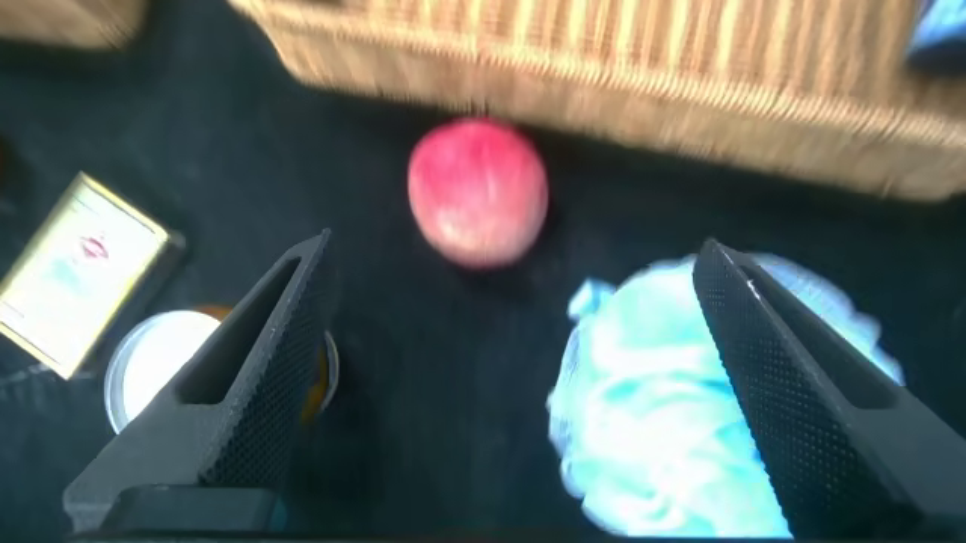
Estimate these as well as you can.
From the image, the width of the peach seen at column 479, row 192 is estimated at 6.6 centimeters.
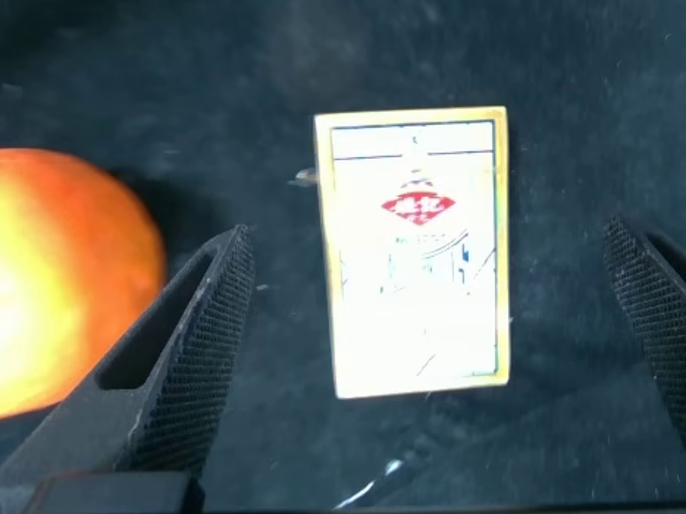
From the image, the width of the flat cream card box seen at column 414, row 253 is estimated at 6.1 centimeters.
